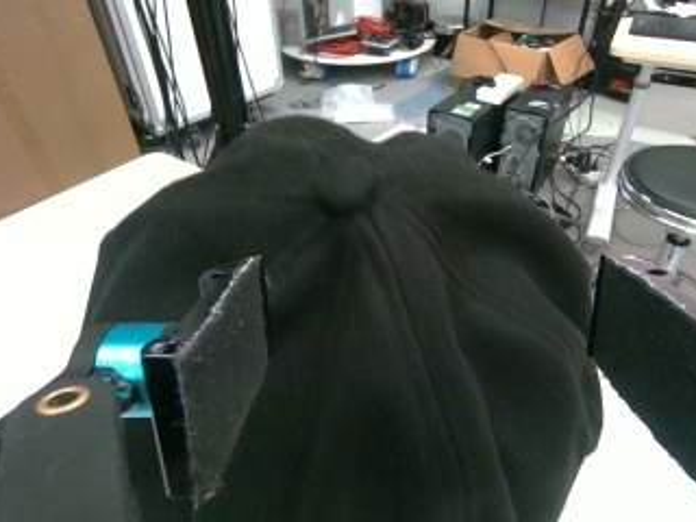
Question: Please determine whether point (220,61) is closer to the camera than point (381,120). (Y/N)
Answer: Y

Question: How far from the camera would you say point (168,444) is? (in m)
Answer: About 0.07 metres

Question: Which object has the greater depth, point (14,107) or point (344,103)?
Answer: Point (344,103)

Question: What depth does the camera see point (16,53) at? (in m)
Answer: About 1.60 metres

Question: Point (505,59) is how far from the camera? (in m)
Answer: About 2.34 metres

